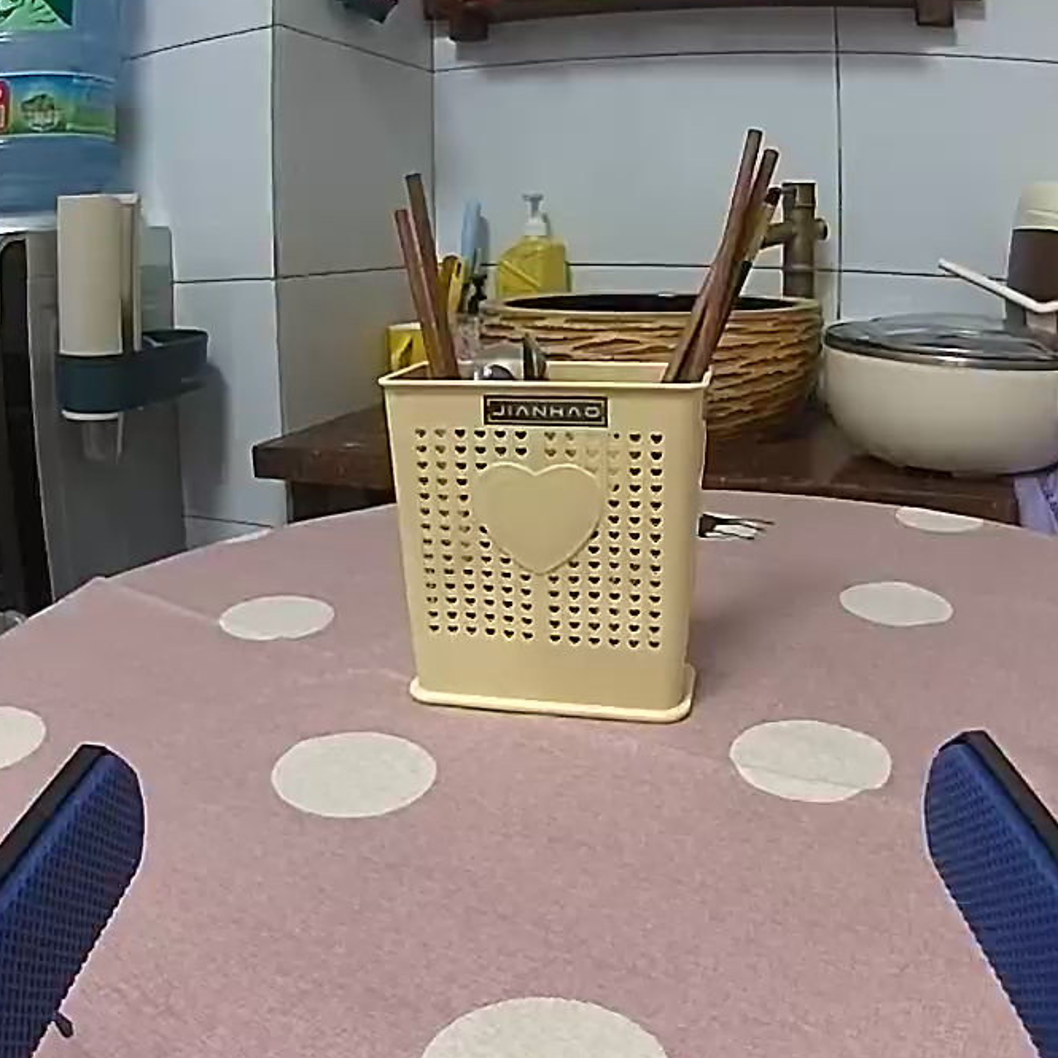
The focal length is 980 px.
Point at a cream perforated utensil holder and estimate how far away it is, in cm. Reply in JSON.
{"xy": [557, 551], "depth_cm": 42.3}
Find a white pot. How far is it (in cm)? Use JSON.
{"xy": [958, 392], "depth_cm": 79.9}
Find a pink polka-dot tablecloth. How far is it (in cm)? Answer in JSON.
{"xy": [616, 909], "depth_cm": 30.0}
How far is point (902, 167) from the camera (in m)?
1.18
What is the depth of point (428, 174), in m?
1.39
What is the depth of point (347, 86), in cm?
117.3
